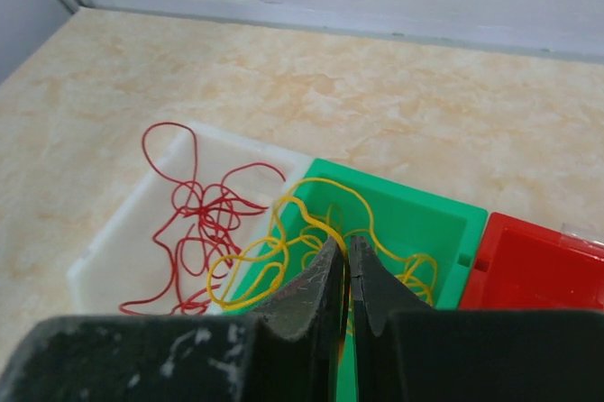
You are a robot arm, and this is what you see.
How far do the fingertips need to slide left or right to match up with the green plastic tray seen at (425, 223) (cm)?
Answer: right: 4.7
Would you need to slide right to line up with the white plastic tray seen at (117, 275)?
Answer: no
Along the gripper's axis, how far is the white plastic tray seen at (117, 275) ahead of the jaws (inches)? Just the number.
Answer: 2.1
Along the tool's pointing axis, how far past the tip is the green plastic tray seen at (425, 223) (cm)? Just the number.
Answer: 6.2
